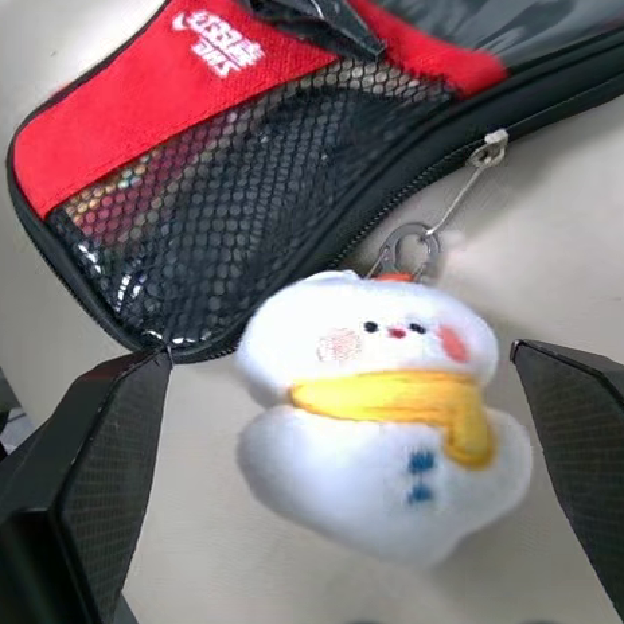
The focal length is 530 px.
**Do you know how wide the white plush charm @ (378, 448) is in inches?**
2 inches

